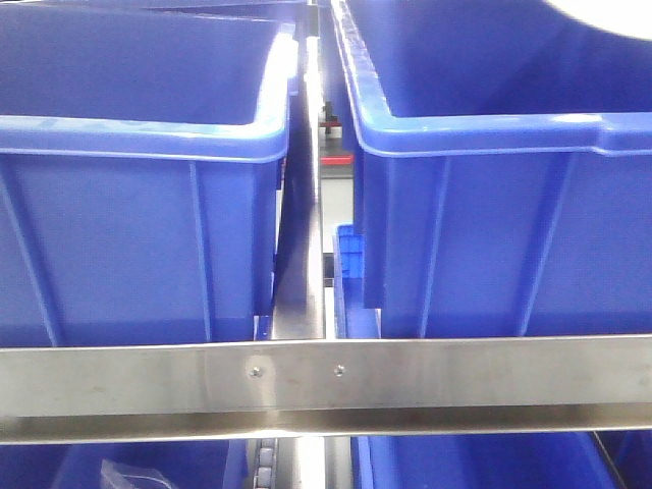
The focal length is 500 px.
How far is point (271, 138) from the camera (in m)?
0.258
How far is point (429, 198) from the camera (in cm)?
28.6
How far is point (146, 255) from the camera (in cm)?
30.7
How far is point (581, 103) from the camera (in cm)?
66.8
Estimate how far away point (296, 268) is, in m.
0.403
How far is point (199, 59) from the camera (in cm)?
55.9
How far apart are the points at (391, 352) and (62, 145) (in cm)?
23.0
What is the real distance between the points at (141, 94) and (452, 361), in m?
0.453
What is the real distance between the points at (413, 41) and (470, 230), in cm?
45.7
